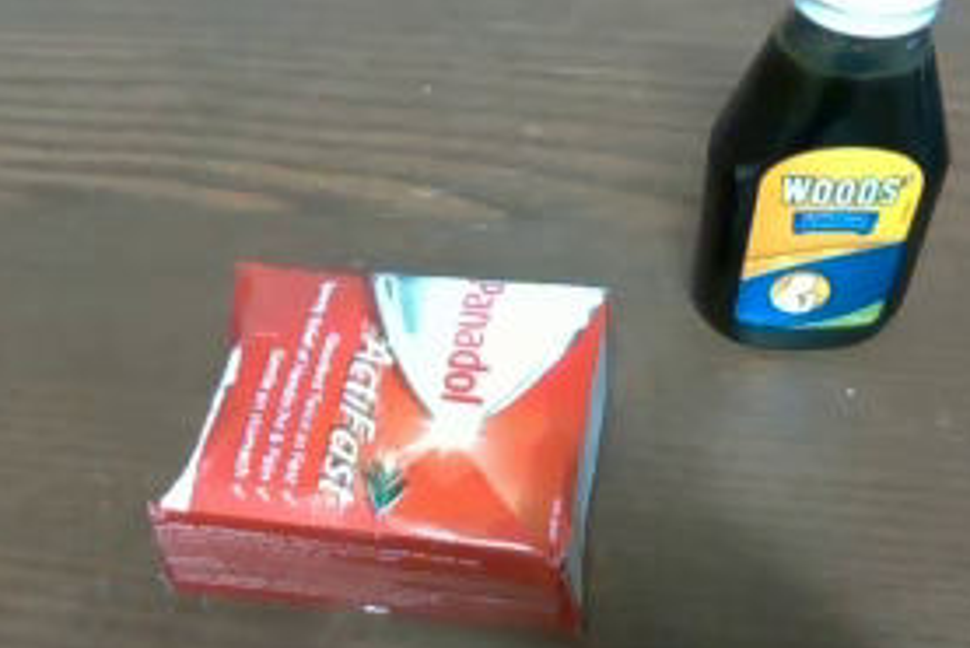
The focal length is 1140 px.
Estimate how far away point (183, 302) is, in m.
0.296
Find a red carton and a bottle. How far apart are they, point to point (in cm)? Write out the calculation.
Red carton: pixel (383, 485), depth ≈ 21.9 cm
Bottle: pixel (828, 152), depth ≈ 23.4 cm
Gap across the image ≈ 11.1 cm
Depth gap = 23.4 − 21.9 = 1.5 cm
Distance = √(gap across the image² + depth gap²) = √(11.1² + 1.5²) = 11.2 cm
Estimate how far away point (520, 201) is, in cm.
32.0
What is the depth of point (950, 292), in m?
0.296
